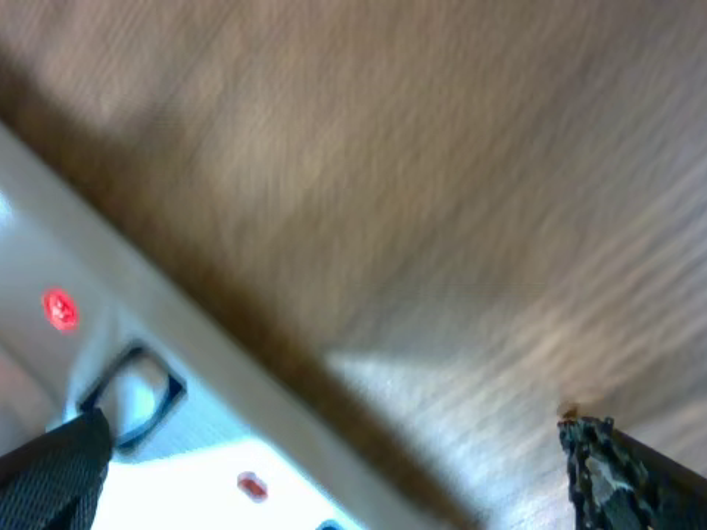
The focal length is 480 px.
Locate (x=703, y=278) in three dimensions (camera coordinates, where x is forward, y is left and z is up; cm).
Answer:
(8.9, -6.4, -0.3)

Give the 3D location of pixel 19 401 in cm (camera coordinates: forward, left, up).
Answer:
(8.5, 6.1, -2.5)

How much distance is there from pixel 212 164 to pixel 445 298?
58 mm

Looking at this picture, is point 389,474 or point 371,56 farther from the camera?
point 389,474

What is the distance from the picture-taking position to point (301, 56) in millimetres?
94

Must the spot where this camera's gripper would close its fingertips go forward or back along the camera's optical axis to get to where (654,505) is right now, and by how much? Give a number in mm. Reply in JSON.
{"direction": "back", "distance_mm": 23}

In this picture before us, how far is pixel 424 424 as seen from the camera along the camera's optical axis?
11.0 cm

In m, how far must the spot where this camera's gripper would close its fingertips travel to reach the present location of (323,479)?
0.01

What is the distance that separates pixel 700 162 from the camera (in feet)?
0.28

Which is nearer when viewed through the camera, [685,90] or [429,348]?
[685,90]

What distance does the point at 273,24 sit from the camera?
0.307 ft

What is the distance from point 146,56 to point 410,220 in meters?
0.07

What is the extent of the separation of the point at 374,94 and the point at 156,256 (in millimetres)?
64

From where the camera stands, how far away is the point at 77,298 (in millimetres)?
96

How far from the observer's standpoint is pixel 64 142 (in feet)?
0.36

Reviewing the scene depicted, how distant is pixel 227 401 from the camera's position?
99 mm

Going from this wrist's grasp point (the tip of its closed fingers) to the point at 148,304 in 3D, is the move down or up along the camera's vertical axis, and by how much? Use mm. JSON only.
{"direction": "up", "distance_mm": 26}

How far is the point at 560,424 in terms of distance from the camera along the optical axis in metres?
0.10

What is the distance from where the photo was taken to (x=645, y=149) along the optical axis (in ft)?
0.28

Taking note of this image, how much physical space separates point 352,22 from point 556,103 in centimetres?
4.0

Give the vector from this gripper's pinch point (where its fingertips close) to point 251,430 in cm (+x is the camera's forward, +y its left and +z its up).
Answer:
(0.3, 1.8, 0.0)

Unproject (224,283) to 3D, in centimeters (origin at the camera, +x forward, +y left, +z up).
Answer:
(11.2, 3.0, -0.4)

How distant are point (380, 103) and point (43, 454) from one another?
8.4 centimetres

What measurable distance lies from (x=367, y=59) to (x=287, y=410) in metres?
0.08
